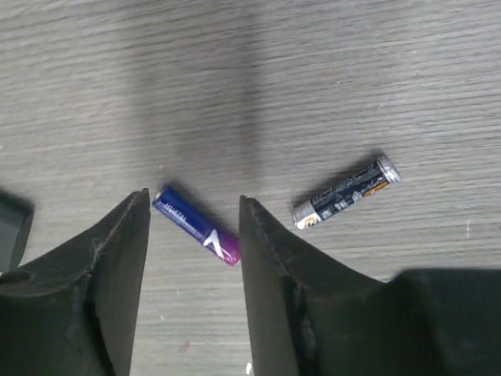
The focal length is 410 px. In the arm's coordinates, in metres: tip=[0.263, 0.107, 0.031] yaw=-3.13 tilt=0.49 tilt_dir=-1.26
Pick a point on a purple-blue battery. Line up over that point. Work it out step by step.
Purple-blue battery: at (211, 236)
Spot straight below the gripper: (201, 177)
Error right in the picture ≈ 0.006 m
Error up in the picture ≈ -0.024 m
Picture right, in the arm's axes = (cos(yaw), sin(yaw)) = (cos(-3.13), sin(-3.13)) = (-1.000, -0.012)
Picture up, in the arm's axes = (-sin(yaw), cos(yaw)) = (0.012, -1.000)
Move = error right × picture right + error up × picture up = 0.006 × (-1.000, -0.012) + (-0.024) × (0.012, -1.000) = (-0.006, 0.024) m
Target = tip + move = (0.263, 0.107) + (-0.006, 0.024) = (0.257, 0.131) m
Distance to move = √((-0.006)² + 0.024²) = 0.025 m
Already lined up (within 0.02 m)? 0.025 ≥ 0.02, so no
